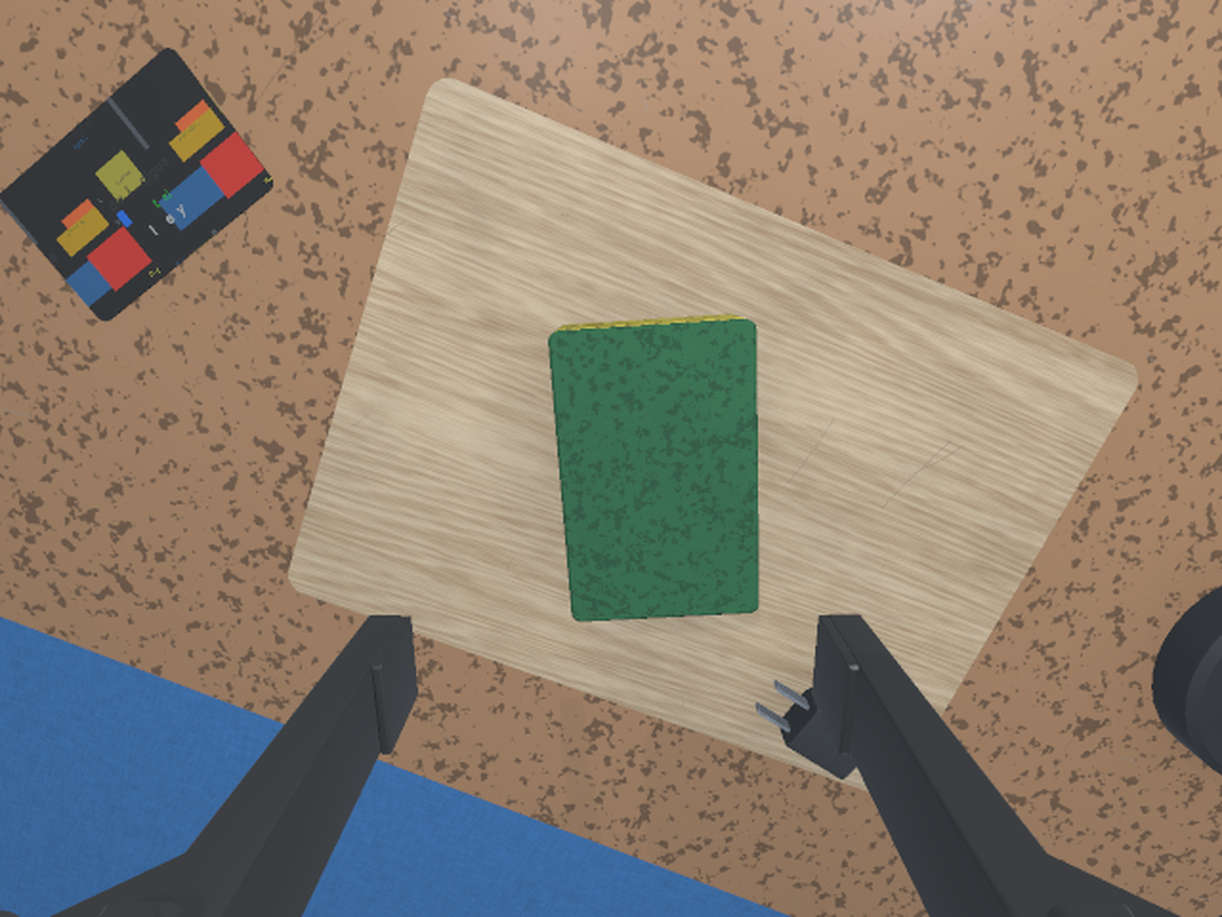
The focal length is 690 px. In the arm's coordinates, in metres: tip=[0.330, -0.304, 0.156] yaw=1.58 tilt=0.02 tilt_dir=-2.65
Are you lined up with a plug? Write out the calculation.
Plug: pixel (808, 732)
Spot straight below the gripper: (617, 463)
Error right in the image ≈ 0.076 m
Error up in the image ≈ -0.118 m
Image right, in the arm's axes = (cos(yaw), sin(yaw)) = (cos(1.58), sin(1.58)) = (-0.009, 1.000)
Image up, in the arm's axes = (-sin(yaw), cos(yaw)) = (-1.000, -0.009)
Move = error right × image right + error up × image up = 0.076 × (-0.009, 1.000) + (-0.118) × (-1.000, -0.009) = (0.117, 0.077) m
Goal = tip + move = (0.330, -0.304) + (0.117, 0.077) = (0.447, -0.227) m
Length of the move = √(0.117² + 0.077²) = 0.140 m
Lined up (within 0.02 m)? 0.140 ≥ 0.02, so no
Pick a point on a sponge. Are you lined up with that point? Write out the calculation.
Sponge: pixel (657, 465)
Spot straight below the gripper: (617, 463)
Error right in the image ≈ 0.014 m
Error up in the image ≈ -0.001 m
Image right, in the arm's axes = (cos(yaw), sin(yaw)) = (cos(1.58), sin(1.58)) = (-0.009, 1.000)
Image up, in the arm's axes = (-sin(yaw), cos(yaw)) = (-1.000, -0.009)
Move = error right × image right + error up × image up = 0.014 × (-0.009, 1.000) + (-0.001) × (-1.000, -0.009) = (0.001, 0.014) m
Goal = tip + move = (0.330, -0.304) + (0.001, 0.014) = (0.331, -0.290) m
Length of the move = √(0.001² + 0.014²) = 0.014 m
Lined up (within 0.02 m)? 0.014 < 0.02, so yes
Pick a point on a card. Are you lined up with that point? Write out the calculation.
Card: pixel (136, 186)
Spot straight below the gripper: (617, 463)
Error right in the image ≈ -0.170 m
Error up in the image ≈ 0.093 m
Image right, in the arm's axes = (cos(yaw), sin(yaw)) = (cos(1.58), sin(1.58)) = (-0.009, 1.000)
Image up, in the arm's axes = (-sin(yaw), cos(yaw)) = (-1.000, -0.009)
Move = error right × image right + error up × image up = -0.170 × (-0.009, 1.000) + 0.093 × (-1.000, -0.009) = (-0.091, -0.171) m
Goal = tip + move = (0.330, -0.304) + (-0.091, -0.171) = (0.239, -0.475) m
Length of the move = √((-0.091)² + (-0.171)²) = 0.194 m
Lined up (within 0.02 m)? 0.194 ≥ 0.02, so no
